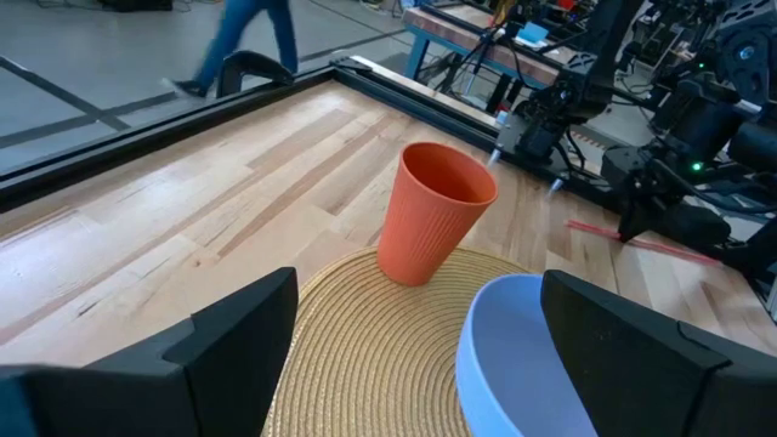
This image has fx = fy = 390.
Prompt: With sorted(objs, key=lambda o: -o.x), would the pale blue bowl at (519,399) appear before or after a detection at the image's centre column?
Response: before

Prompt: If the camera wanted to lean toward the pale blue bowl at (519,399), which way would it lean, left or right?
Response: right

